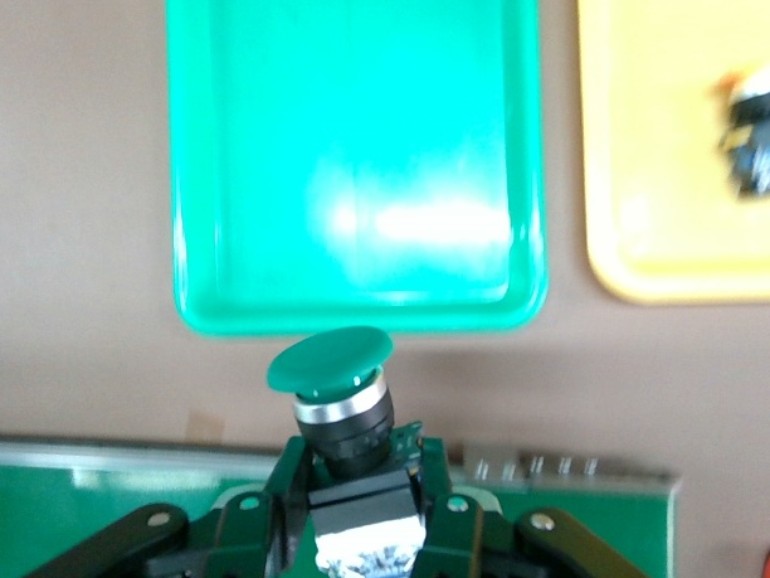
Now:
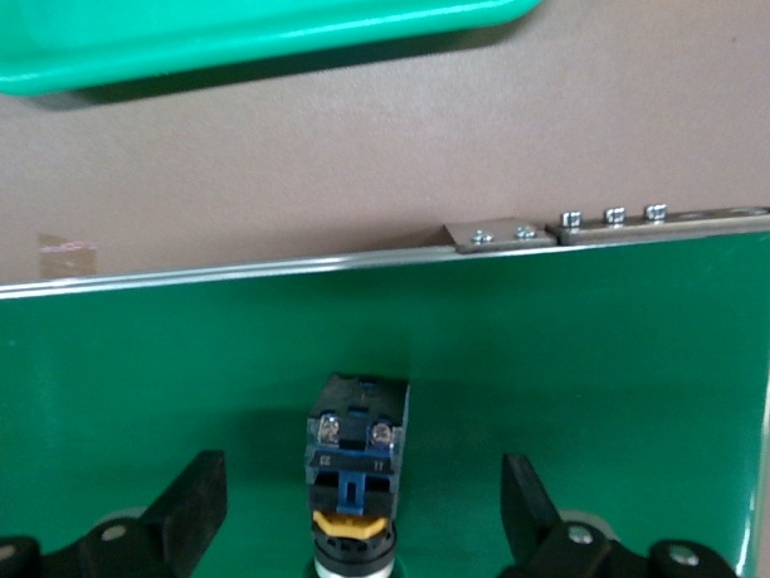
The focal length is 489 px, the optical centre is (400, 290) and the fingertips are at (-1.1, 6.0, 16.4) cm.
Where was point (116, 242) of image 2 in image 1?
[241, 419]
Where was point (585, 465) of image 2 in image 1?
out of view
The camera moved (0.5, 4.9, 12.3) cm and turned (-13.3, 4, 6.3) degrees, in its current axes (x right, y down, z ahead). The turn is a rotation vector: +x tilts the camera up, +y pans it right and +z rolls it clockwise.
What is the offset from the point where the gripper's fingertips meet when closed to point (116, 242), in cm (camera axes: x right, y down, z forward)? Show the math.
Match in image 1: (241, 419)
Lens distortion: small
Corrected for the turn = (241, 419) rotated by (13.3, -4, -6.3) degrees = (218, 323)
Disparity in x = 218 - 116 = 102 px
Pixels from centre = 218 - 400 = -182 px
Depth = (focal length × move right - pixels from centre × move ahead) / disparity = (489 × 0.5 - (-182) × 12.3) / 102 = (244.5 - (-2238.6)) / 102 = 2483.1 / 102 = 24.3 cm
Right of the camera ≈ -14.3 cm
Down from the camera ≈ -2.4 cm
Offset = (right, down, depth) - fingertips = (-14.3, -2.4, 24.3) - (-1.1, 6.0, 16.4) = (-13.2, -8.4, 7.9) cm
Between the fingers? no
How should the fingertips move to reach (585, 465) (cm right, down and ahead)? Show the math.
Match in image 1: out of view, so can't triangulate
Depth by eye ≈ 18.2 cm
Right of the camera = (x - centre x) × depth / focal length = (585 - 400) × 18.2 / 489 = 6.9 cm
Down from the camera = (y - centre y) × depth / focal length = (465 - 290) × 18.2 / 489 = 6.5 cm
Offset = (right, down, depth) - fingertips = (6.9, 6.5, 18.2) - (-1.1, 6.0, 16.4) = (8.0, 0.5, 1.8) cm
Between the fingers? no
